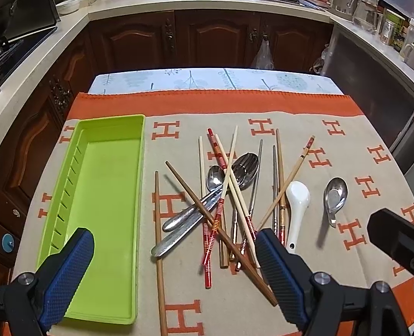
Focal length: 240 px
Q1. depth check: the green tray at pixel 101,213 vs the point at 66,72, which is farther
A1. point at 66,72

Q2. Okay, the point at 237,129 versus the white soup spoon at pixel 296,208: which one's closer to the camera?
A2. white soup spoon at pixel 296,208

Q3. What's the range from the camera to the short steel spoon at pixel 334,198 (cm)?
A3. 33.4

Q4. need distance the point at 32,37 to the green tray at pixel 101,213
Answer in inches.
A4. 28.3

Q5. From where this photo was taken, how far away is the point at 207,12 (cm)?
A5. 79.5

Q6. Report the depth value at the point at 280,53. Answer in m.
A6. 0.977

